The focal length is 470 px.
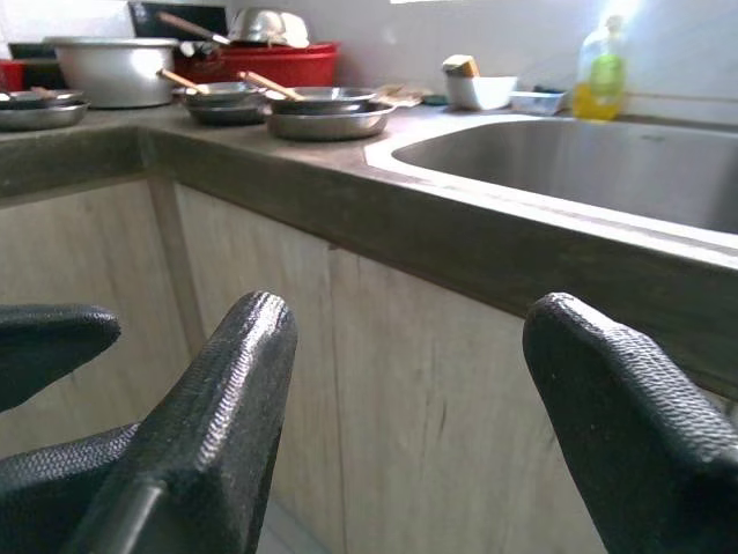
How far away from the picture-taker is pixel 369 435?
620mm

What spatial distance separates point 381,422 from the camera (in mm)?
589

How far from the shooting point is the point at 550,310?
0.307ft

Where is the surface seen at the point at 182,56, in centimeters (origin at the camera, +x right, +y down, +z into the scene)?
(-39.8, -47.2, 99.2)

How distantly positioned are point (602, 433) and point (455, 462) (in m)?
0.48

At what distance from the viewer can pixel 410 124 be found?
0.69 m

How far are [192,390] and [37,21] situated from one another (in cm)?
132.1

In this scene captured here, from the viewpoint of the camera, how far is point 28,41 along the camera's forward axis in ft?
3.36

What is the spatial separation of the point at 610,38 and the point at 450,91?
0.833ft

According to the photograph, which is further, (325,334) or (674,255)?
(325,334)

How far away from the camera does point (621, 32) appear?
0.67 metres

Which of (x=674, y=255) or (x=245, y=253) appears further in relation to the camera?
(x=245, y=253)

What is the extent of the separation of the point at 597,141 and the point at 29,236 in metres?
0.86

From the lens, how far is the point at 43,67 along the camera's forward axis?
956 mm

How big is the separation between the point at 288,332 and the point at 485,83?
2.553 ft

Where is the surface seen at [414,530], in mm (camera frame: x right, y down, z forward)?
(61, 336, 628)

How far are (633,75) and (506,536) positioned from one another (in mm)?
677

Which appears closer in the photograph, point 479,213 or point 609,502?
point 609,502

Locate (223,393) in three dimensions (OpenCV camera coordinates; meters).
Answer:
(-0.020, 0.016, 0.064)

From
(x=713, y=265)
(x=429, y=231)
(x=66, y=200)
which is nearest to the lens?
(x=713, y=265)

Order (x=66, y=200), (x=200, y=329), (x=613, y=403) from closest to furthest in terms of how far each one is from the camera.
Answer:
(x=613, y=403) → (x=66, y=200) → (x=200, y=329)

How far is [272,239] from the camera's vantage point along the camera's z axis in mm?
611

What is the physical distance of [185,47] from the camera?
954 millimetres
